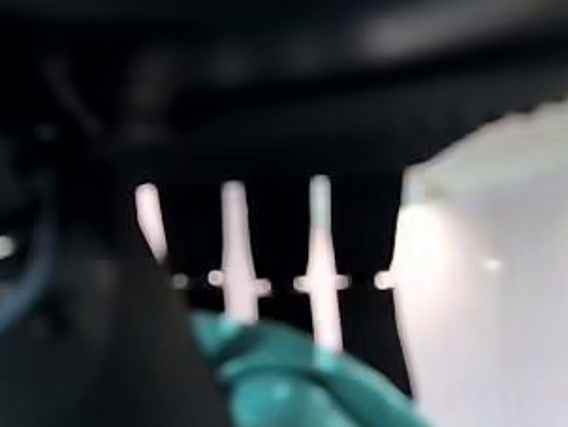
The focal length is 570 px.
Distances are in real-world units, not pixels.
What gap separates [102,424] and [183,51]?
3.8 centimetres

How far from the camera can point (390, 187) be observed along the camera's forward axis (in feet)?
0.373

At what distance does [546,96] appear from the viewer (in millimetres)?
65

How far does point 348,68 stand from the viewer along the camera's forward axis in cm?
5.8

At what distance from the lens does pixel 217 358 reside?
9.8 cm

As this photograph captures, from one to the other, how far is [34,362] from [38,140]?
22 mm

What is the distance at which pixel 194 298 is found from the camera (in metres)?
0.120

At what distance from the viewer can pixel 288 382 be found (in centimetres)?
9.3

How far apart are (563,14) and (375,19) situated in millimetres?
18

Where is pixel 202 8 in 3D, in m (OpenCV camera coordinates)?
(-0.007, -0.018, 0.051)

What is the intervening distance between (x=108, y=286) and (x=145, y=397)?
0.013m

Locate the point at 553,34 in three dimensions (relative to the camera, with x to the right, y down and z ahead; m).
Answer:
(0.026, -0.017, 0.057)

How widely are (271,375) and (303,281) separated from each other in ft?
0.100

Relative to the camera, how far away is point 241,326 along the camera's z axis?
0.337 feet

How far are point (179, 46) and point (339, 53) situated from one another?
15mm

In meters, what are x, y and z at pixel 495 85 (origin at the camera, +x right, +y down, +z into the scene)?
(0.022, -0.013, 0.062)

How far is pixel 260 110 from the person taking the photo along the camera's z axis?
2.39 inches

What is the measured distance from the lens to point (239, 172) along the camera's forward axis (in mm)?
74
